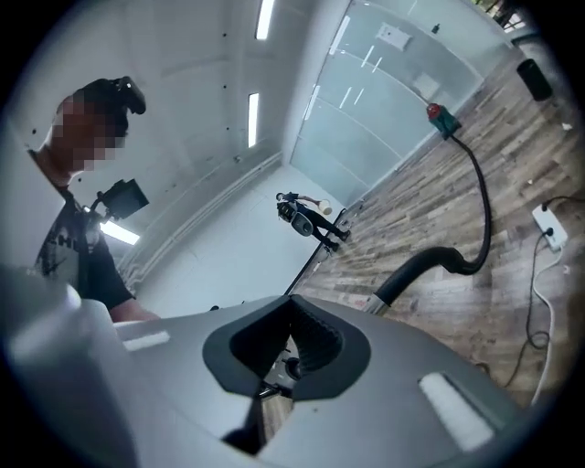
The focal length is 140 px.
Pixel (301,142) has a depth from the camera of 11 feet.
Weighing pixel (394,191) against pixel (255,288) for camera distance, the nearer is pixel (394,191).
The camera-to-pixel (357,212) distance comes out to 10 feet.
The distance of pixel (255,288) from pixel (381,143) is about 14 feet.
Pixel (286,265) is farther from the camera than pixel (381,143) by 4 feet.
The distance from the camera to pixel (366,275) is 4 feet.
